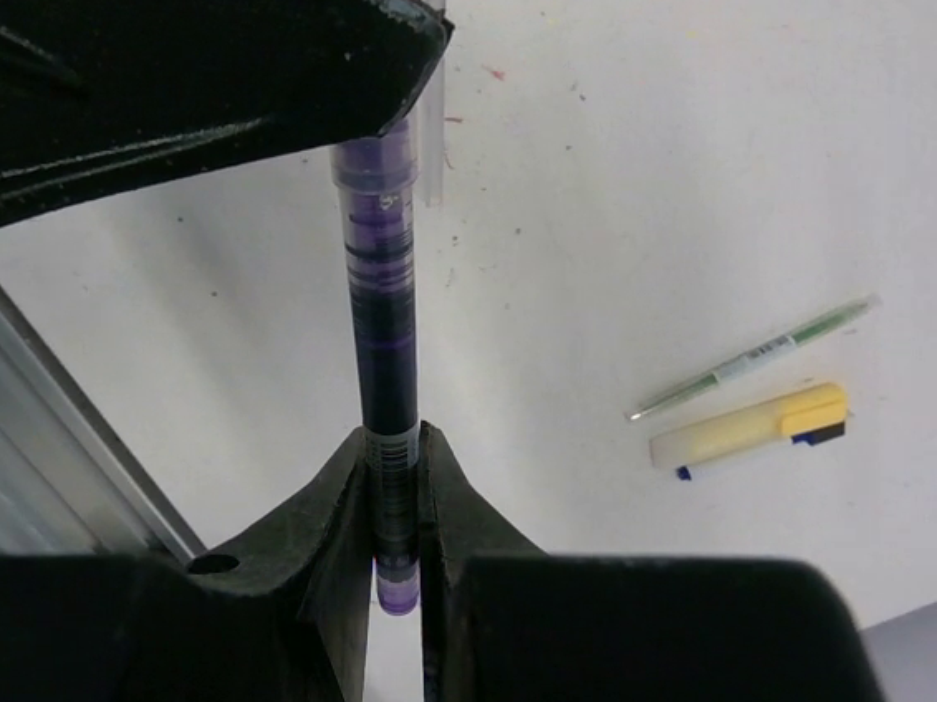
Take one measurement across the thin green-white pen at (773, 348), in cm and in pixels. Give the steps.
Physical size ≈ 15.6 cm
Endpoints: (630, 418), (877, 299)
Size in the image = √((877 - 630)² + (418 - 299)²) = 274 px
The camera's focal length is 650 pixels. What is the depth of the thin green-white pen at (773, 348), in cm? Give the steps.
Distance from the camera = focal length × physical size / size in the image = 650 × 15.6 / 274 = 37.0 cm
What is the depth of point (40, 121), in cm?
6.6
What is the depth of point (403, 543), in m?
0.126
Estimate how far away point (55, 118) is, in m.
0.066
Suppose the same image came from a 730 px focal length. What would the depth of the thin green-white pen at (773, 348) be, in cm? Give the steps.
Distance from the camera = focal length × physical size / size in the image = 730 × 15.6 / 274 = 41.6 cm
